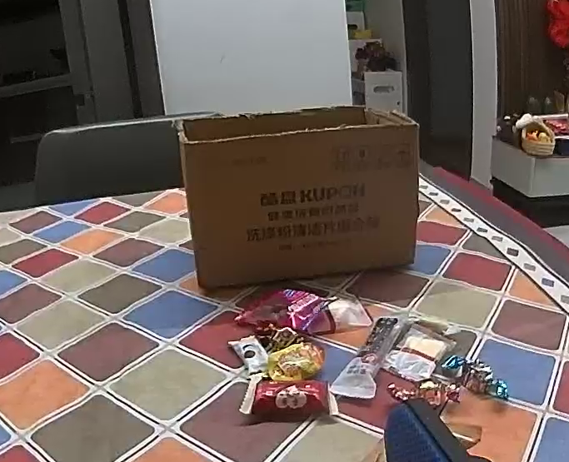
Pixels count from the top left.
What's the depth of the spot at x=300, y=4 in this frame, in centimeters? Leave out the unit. 146.0
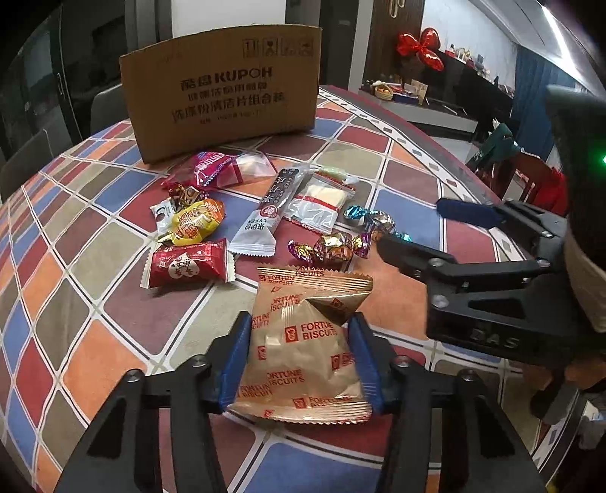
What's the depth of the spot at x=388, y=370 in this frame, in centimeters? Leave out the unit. 7.3
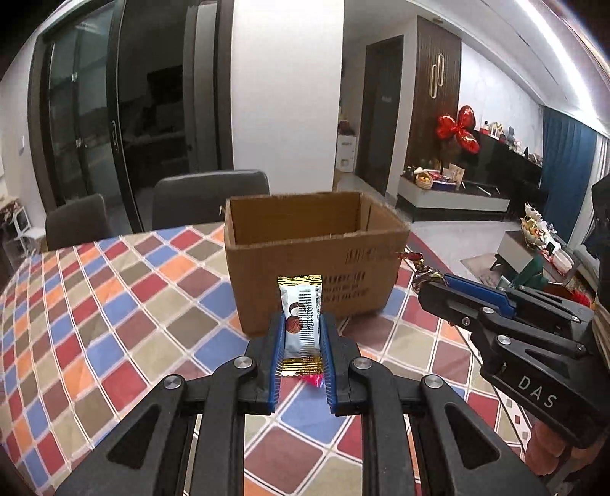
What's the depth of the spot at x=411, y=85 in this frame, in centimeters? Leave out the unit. 170.5
